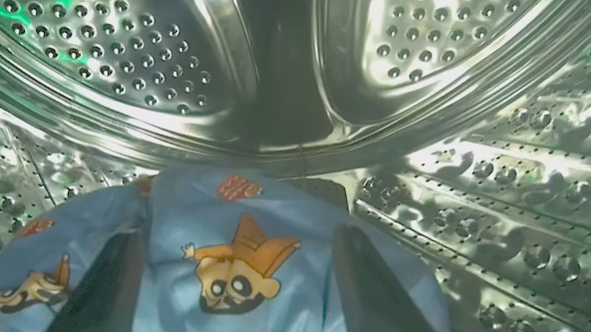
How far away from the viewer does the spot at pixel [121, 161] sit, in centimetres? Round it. 37 cm from the camera.
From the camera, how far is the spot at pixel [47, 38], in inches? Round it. Roughly 13 in from the viewpoint.
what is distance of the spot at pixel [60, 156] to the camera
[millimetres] Depth: 346 mm.
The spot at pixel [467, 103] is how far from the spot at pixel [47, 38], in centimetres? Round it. roughly 31 cm
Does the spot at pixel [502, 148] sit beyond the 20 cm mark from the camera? Yes
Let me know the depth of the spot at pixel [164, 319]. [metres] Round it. I'd say 0.18 m.
